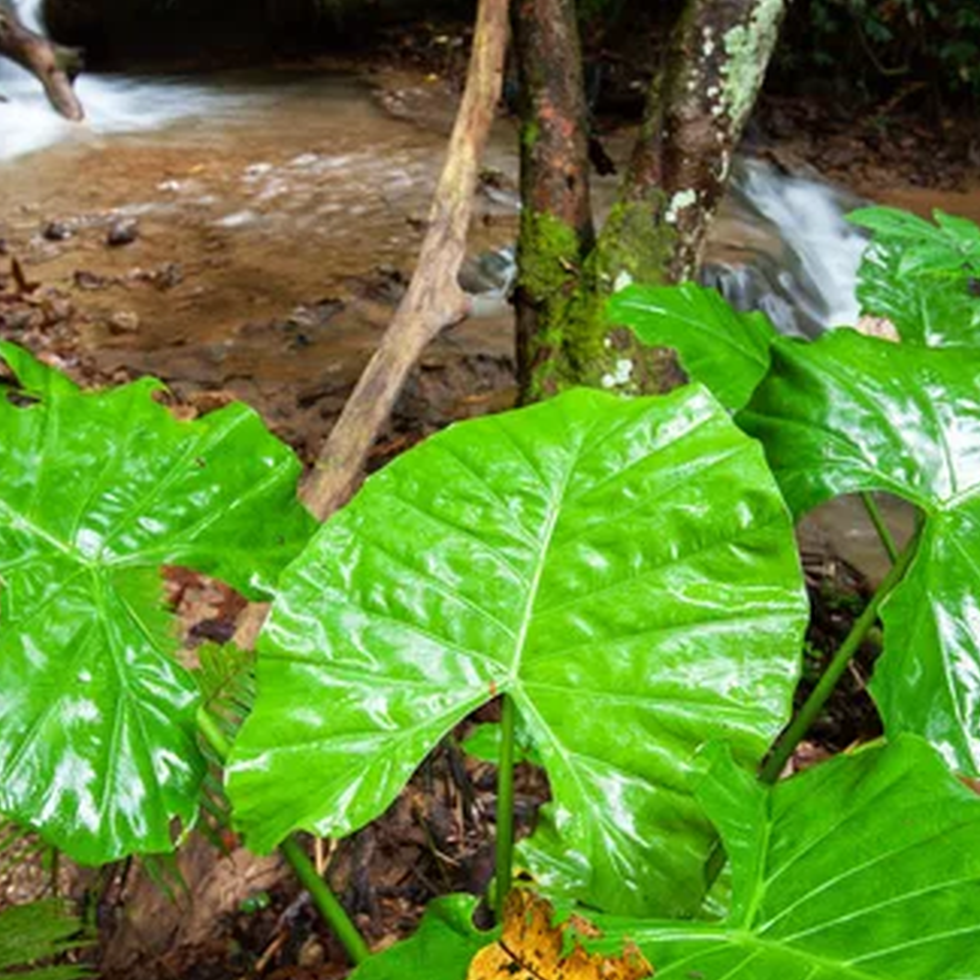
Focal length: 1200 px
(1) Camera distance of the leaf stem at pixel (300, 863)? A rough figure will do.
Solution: 85 centimeters
